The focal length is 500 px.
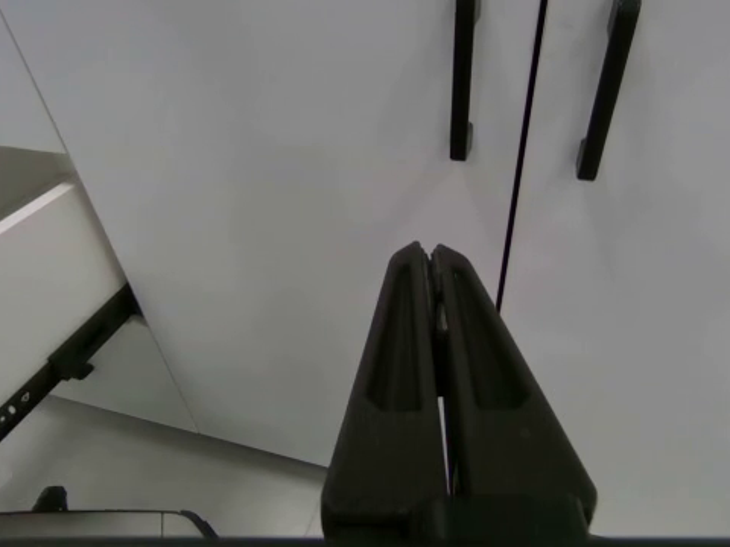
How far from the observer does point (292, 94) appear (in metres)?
0.334

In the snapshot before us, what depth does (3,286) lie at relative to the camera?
1.450 ft

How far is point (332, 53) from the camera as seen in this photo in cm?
30.6

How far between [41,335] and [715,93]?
0.560 metres

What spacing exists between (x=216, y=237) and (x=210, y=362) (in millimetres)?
199

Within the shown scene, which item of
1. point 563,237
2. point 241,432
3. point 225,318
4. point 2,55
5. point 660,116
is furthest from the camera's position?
point 241,432

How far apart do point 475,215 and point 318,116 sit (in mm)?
125

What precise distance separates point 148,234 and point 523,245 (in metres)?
0.346

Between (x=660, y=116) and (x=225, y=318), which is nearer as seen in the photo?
(x=660, y=116)

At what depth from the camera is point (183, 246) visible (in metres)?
0.474

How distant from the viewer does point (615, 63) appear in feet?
0.739

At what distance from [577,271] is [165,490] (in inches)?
27.86

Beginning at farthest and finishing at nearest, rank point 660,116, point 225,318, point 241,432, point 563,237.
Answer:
point 241,432 → point 225,318 → point 563,237 → point 660,116

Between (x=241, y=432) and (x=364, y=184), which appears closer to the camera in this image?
(x=364, y=184)

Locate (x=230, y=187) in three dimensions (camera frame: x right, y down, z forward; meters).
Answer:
(-0.107, -0.069, 0.406)

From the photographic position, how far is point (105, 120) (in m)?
0.411

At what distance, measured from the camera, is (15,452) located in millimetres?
846

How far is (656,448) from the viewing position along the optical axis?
409mm

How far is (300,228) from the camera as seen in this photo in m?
0.406

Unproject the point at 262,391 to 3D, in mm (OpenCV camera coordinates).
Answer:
(-118, 138, 585)

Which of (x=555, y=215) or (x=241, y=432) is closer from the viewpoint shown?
(x=555, y=215)

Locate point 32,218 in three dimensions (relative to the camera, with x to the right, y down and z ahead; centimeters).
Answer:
(-29.0, -4.9, 45.2)

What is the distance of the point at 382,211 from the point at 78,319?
350 mm
